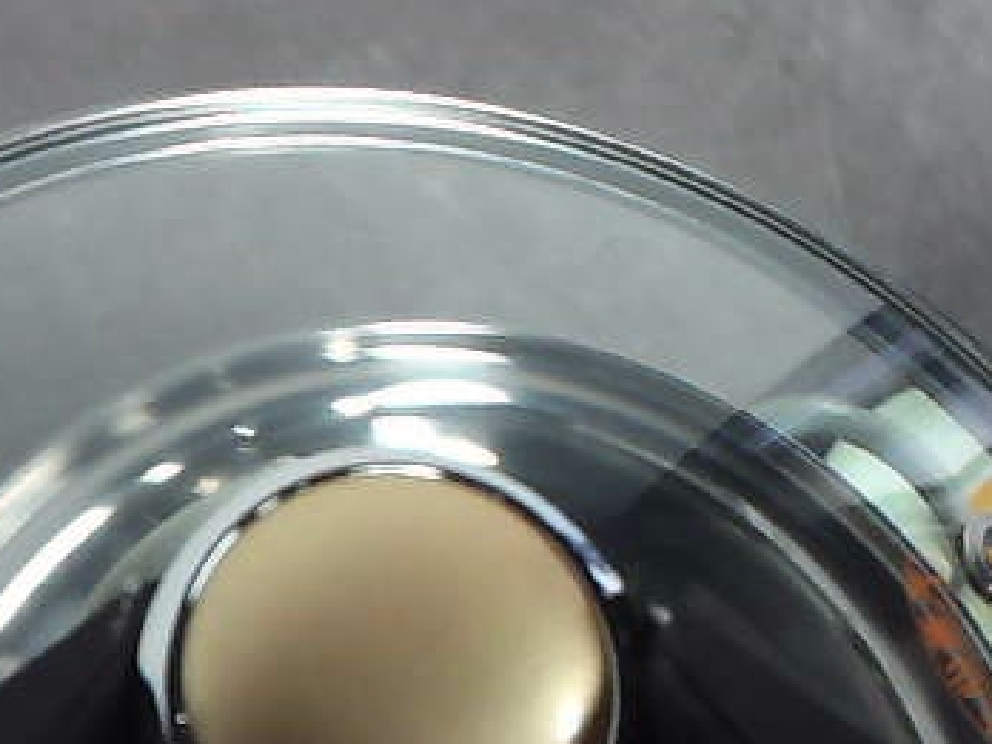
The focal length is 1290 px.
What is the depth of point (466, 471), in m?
0.11
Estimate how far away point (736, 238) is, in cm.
20.0
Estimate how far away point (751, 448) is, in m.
0.18
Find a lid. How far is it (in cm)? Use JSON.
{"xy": [41, 369], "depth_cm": 18.9}
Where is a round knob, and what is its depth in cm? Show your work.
Location: (397, 662)
Edges: (185, 704), (613, 667)
Size in pixels = sqrt((613 - 185)^2 + (704 - 667)^2) = 430 px
Real size ≈ 3.5 cm
Distance = focal length * real size / size in pixels = 1290 * 3.5 / 430 = 10.5 cm
